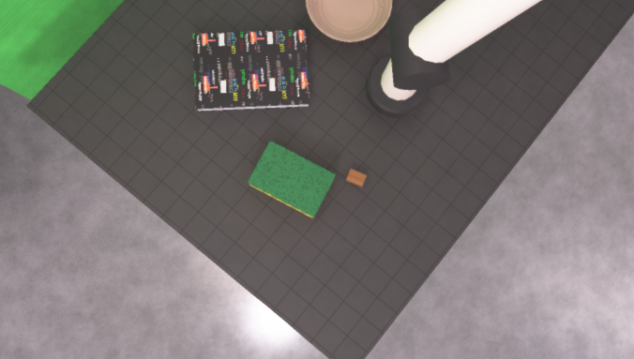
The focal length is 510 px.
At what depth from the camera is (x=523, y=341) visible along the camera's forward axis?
147.9cm

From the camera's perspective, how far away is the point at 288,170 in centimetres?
76.0

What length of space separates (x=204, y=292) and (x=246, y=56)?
2.875 feet

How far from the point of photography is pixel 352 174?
2.569 feet

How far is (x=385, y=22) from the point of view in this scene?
0.80m

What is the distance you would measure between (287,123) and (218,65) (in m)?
0.14

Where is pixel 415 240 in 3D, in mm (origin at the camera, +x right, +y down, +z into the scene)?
(154, 95, 784)

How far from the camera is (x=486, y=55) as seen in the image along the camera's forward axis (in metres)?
0.82

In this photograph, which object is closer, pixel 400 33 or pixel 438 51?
pixel 438 51

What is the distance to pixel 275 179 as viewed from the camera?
0.76m

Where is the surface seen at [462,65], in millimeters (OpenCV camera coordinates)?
(236, -185, 821)

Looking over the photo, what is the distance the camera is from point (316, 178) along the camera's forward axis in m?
0.76

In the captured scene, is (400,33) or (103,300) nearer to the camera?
(400,33)

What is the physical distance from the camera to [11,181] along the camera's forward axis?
147.9cm

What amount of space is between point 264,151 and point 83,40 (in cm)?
48.4

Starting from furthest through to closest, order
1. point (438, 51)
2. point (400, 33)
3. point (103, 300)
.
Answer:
point (103, 300), point (400, 33), point (438, 51)

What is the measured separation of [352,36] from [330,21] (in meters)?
0.04
